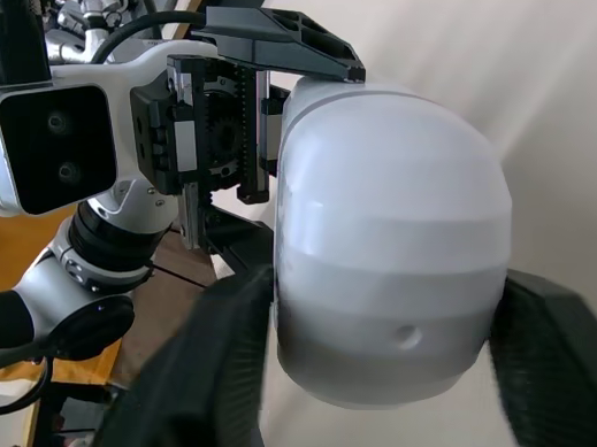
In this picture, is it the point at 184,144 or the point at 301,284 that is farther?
the point at 184,144

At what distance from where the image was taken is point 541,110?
8.18 inches

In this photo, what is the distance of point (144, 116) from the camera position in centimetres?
16.9

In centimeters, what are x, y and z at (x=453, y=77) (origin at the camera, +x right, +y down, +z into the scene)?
(9.9, -9.3, 28.4)

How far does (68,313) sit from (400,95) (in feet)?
1.07

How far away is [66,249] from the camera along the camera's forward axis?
13.47 inches

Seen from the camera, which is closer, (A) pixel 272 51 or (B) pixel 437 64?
(A) pixel 272 51

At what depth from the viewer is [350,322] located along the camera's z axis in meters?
0.08

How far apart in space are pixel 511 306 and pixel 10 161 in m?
0.15

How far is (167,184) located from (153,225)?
15.1 centimetres

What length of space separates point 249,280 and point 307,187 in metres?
0.02

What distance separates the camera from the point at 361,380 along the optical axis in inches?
3.23

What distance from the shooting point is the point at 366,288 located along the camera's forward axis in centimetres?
7.5

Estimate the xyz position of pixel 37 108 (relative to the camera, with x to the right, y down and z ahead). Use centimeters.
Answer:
(-8.7, -3.8, 15.7)

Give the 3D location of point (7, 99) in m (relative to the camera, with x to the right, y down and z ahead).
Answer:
(-0.091, -0.039, 0.149)

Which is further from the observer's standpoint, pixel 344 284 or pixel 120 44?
pixel 120 44

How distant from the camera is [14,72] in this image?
16.2cm

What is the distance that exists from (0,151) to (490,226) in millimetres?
151

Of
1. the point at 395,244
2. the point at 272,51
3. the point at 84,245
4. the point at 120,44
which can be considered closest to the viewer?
the point at 395,244

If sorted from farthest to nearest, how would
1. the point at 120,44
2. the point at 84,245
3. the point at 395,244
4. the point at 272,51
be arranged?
the point at 84,245 > the point at 120,44 > the point at 272,51 > the point at 395,244

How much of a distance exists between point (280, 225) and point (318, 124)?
0.02m

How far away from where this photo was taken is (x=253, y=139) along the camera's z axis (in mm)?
190

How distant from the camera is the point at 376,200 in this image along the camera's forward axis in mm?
74
